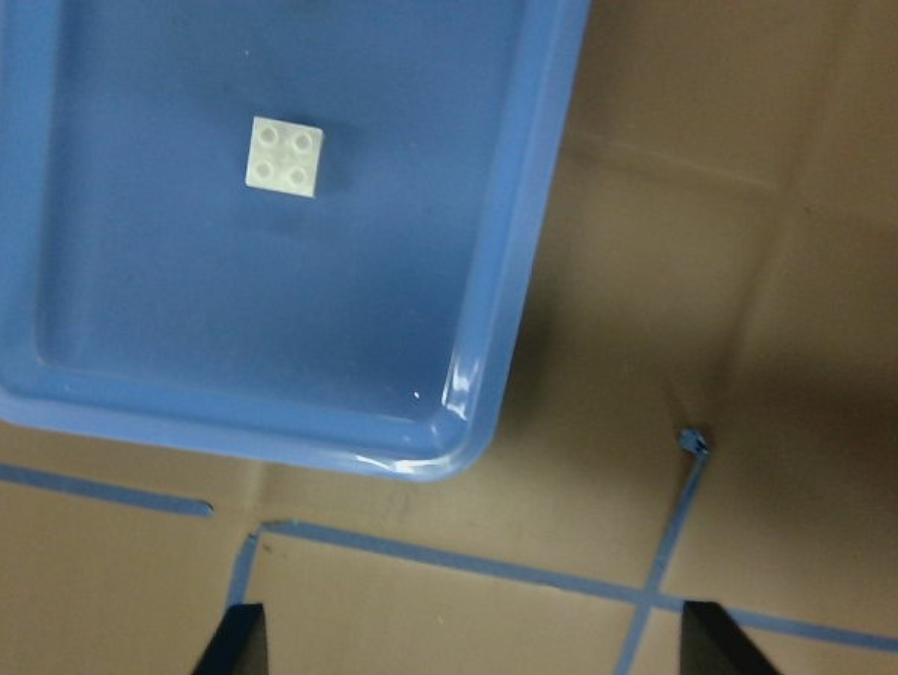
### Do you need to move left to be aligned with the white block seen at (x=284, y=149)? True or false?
true

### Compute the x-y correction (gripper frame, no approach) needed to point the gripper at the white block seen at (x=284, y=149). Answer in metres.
0.084 metres left, 0.146 metres up

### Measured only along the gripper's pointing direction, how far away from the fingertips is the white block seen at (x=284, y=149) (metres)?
0.215 metres

